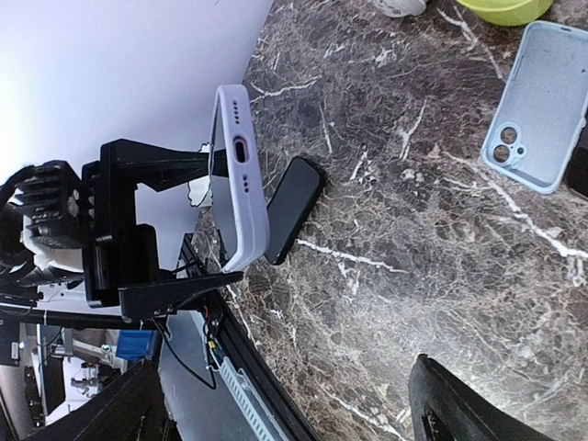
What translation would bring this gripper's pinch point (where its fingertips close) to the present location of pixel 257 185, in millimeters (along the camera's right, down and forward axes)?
(-10, -65, 18)

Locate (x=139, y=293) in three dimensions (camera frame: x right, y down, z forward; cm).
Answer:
(-8.9, 4.4, 17.4)

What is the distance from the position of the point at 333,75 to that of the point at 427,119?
7.09 inches

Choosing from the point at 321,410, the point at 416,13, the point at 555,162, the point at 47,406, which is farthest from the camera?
the point at 47,406

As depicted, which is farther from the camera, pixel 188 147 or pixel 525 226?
pixel 188 147

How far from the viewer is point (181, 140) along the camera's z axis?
69.6 centimetres

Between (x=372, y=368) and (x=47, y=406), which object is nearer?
(x=372, y=368)

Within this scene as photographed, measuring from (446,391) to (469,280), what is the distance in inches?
7.81

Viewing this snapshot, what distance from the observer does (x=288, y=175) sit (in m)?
0.448

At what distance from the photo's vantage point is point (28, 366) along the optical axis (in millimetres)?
2760

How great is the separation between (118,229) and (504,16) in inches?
13.63

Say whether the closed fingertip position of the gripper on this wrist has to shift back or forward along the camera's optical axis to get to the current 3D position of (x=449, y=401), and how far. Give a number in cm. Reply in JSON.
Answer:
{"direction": "back", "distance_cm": 2.5}

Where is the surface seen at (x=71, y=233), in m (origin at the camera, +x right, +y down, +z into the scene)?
(-0.101, 0.006, 0.125)

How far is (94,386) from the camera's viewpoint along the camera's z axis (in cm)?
277.6

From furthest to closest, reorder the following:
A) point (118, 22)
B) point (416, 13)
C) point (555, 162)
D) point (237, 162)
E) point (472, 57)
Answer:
point (118, 22) → point (416, 13) → point (472, 57) → point (555, 162) → point (237, 162)

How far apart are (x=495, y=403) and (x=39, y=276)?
1.252 ft

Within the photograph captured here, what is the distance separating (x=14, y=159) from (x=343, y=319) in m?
0.726

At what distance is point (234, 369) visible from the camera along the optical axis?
1.695ft

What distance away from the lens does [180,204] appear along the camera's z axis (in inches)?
29.65

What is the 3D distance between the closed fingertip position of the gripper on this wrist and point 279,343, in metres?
0.357

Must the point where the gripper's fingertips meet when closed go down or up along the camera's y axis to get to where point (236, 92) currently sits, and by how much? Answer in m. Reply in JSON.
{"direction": "up", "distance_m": 0.104}

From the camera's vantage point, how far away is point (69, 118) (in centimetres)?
54.5

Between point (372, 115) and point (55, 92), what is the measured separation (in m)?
0.629

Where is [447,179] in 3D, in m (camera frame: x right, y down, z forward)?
(0.151, -0.039, 0.264)

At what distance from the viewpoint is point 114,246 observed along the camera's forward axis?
18.7 centimetres

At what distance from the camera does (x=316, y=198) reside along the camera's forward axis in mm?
406
